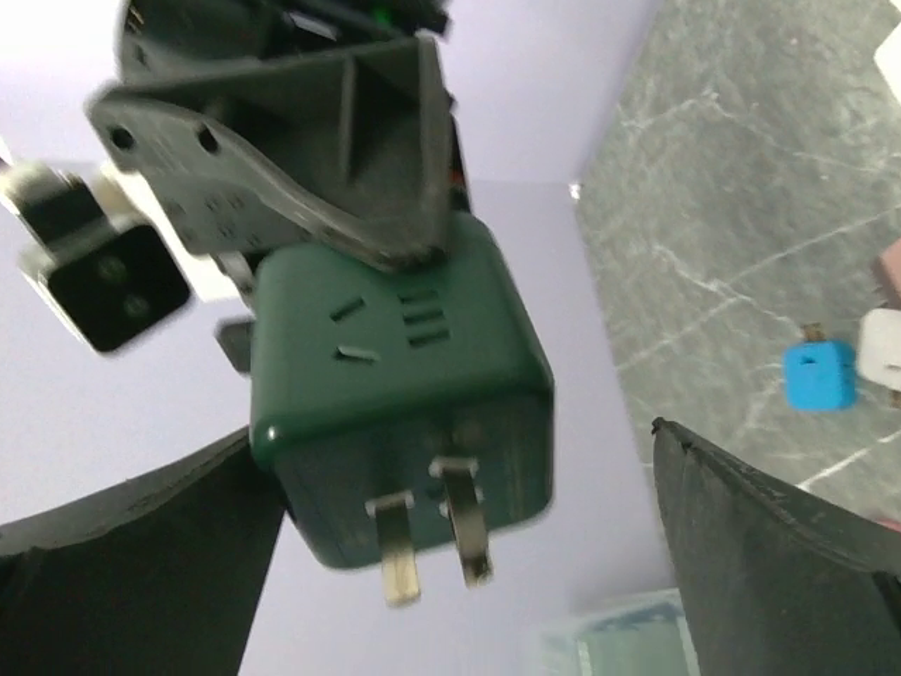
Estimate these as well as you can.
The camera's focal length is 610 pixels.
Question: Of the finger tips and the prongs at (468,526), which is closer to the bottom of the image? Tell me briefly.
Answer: The prongs at (468,526) is closer to the bottom edge than the finger tips.

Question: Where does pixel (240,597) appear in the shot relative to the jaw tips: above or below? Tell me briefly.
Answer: Pixel (240,597) appears below the jaw tips in the shot.

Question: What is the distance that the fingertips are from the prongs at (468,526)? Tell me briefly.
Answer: 36 mm.

